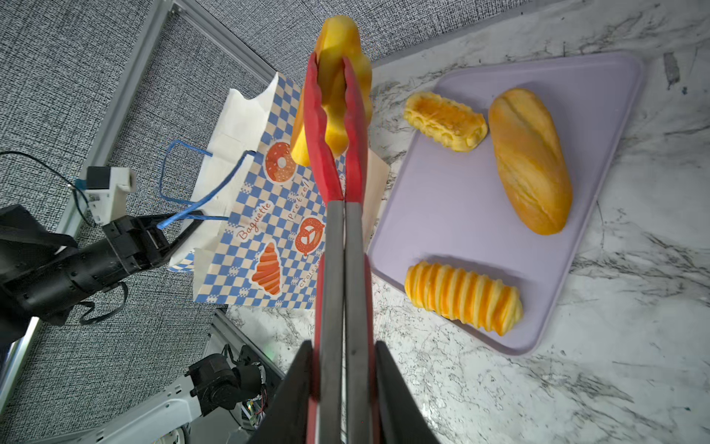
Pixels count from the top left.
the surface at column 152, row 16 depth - 24.4 in.
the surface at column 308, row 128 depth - 4.5 in.
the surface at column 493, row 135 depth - 14.0 in.
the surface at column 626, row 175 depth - 11.2 in.
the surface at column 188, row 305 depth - 29.3 in.
